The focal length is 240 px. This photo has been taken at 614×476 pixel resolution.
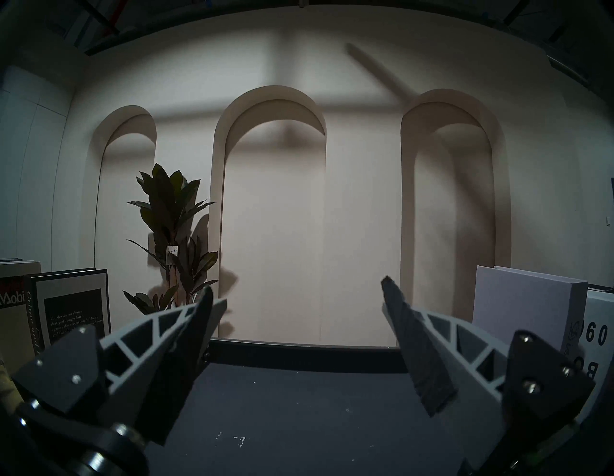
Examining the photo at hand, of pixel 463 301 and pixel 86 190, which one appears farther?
pixel 86 190

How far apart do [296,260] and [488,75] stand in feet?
6.699

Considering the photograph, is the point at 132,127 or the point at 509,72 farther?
the point at 132,127

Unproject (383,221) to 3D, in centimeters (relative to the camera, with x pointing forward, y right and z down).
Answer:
(147.6, 50.9, -11.1)

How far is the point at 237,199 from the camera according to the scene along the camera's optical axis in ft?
5.823

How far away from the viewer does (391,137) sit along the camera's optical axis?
1.483m

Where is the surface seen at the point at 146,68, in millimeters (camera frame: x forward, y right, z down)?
(1677, -1365, -1479)

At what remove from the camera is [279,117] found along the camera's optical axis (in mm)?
1754

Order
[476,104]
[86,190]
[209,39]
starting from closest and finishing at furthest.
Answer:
1. [476,104]
2. [209,39]
3. [86,190]

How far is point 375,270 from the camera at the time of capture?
147.4cm

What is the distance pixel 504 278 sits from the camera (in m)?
0.248

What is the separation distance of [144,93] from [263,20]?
1.145m

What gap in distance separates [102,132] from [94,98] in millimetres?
382

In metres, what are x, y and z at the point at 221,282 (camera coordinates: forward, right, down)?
(1.776, -0.639, 0.334)

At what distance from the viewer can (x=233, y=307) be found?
5.788 feet

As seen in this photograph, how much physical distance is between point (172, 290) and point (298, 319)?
0.875 meters

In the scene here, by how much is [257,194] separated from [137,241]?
3.611 feet

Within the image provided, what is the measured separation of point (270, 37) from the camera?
1.580 m

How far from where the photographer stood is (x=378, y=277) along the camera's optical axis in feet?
4.826

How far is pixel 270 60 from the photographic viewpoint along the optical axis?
1.575 m

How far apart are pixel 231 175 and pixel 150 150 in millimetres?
797

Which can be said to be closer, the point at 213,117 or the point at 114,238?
the point at 213,117

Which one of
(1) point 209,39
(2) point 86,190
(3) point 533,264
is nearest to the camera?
(3) point 533,264
